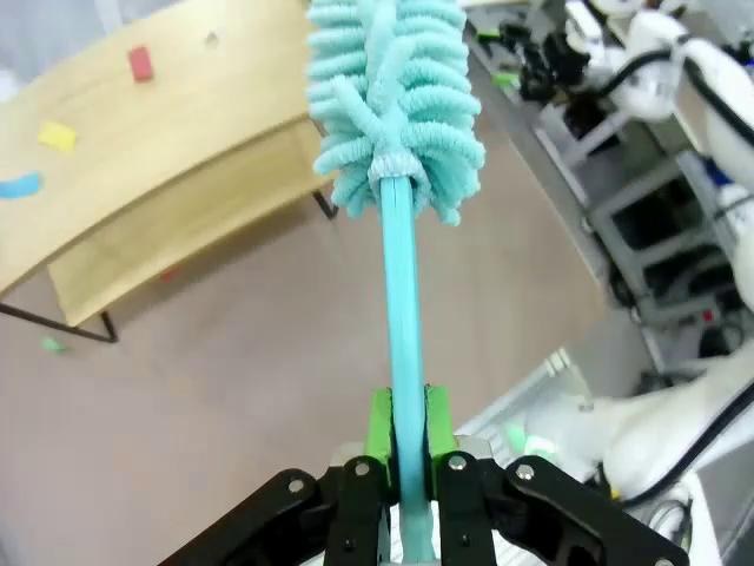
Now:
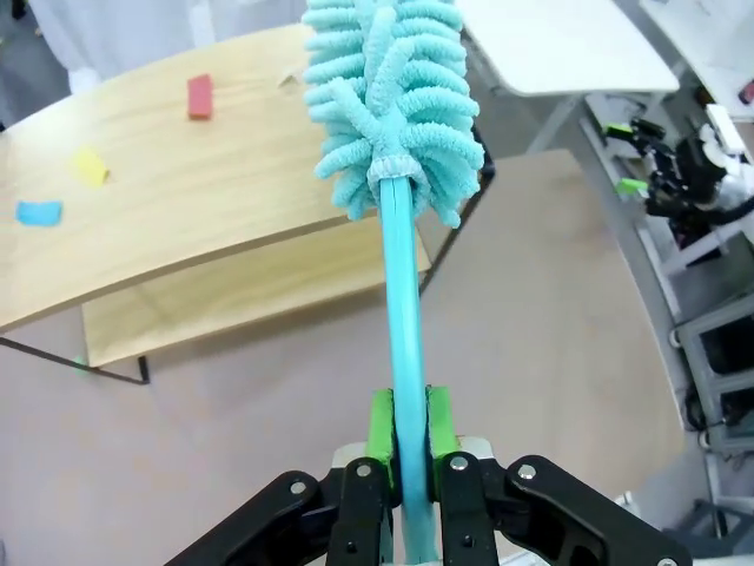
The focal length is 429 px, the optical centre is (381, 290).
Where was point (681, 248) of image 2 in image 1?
[578, 140]
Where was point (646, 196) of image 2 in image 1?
[518, 85]
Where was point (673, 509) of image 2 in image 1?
[620, 382]
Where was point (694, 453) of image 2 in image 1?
[628, 328]
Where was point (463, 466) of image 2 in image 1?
on the gripper
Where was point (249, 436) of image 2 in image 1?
[217, 362]
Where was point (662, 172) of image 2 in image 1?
[531, 64]
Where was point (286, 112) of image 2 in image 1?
[213, 63]
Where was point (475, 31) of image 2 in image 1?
out of view
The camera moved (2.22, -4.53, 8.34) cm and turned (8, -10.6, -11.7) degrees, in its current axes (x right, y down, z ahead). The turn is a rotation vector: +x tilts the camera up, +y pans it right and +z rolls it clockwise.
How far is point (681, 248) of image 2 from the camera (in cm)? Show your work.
Match in image 1: (578, 140)
Lens distortion: too large to triangulate
Depth ≈ 169.7 cm
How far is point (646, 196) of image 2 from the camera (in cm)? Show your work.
Match in image 1: (518, 85)
Lens distortion: too large to triangulate
Depth ≈ 47.1 cm
